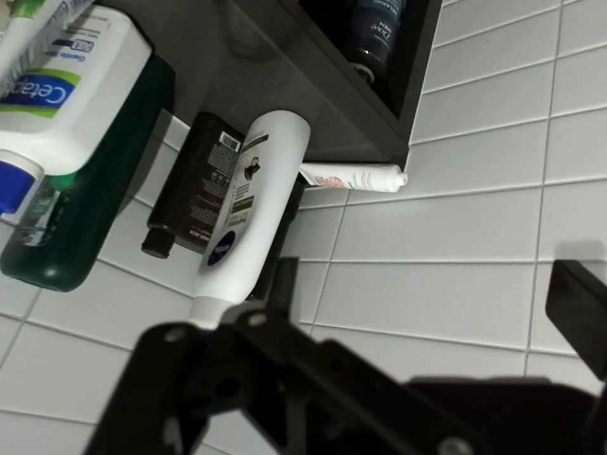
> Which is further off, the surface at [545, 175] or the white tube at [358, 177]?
I think the white tube at [358, 177].
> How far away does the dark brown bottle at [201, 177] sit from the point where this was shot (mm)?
Depth: 493 mm.
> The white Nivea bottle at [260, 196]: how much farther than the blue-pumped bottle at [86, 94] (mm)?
62 mm.
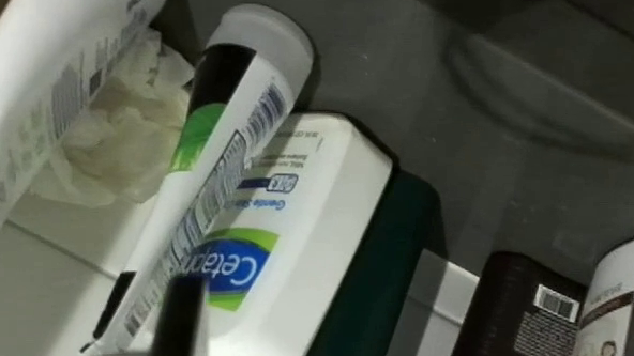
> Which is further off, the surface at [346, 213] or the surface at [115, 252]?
I think the surface at [115, 252].
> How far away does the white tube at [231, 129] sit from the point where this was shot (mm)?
Depth: 310 mm.
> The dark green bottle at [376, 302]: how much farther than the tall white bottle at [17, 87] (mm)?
118 mm.
